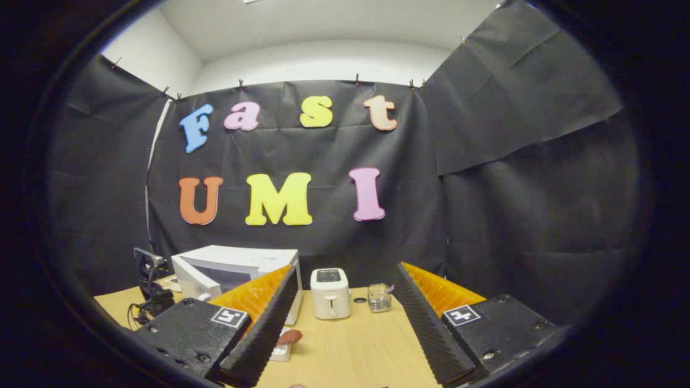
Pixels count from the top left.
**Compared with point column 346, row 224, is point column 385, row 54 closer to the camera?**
No

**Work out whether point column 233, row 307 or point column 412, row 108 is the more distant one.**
point column 412, row 108

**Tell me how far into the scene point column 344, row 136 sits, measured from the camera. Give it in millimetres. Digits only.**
1094

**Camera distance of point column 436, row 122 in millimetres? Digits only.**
1038

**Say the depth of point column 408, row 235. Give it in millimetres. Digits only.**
1006

